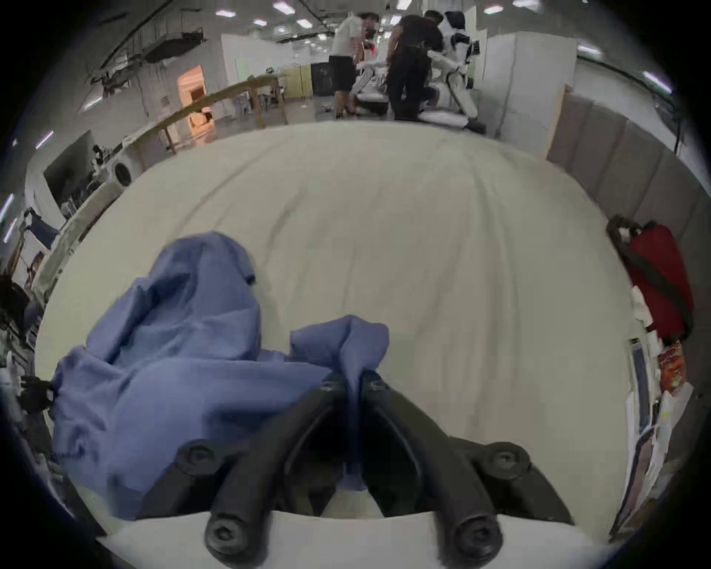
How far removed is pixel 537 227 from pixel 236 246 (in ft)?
1.229

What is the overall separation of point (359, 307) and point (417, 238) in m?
0.094

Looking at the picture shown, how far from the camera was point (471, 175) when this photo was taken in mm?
297

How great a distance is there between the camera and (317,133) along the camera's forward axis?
0.462m

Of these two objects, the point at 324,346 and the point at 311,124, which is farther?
the point at 311,124

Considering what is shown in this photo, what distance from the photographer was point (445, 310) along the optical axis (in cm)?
15.1

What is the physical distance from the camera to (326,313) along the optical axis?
0.498 feet

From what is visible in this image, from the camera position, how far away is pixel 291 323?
147 mm

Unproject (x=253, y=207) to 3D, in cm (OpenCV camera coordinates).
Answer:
(-13.3, -10.0, 24.1)

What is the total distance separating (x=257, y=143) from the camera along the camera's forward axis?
1.515ft

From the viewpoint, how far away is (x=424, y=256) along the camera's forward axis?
184 millimetres

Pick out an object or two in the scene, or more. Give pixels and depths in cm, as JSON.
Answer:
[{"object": "shirt", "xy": [184, 346], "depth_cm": 11.1}]

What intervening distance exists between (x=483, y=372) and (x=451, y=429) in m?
0.046

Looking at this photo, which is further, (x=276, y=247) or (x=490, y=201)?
(x=490, y=201)

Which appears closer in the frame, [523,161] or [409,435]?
[409,435]

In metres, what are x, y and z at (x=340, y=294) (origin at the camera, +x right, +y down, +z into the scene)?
(-0.012, 0.008, 0.162)

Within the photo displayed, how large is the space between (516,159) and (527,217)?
0.370 m

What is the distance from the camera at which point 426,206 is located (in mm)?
232
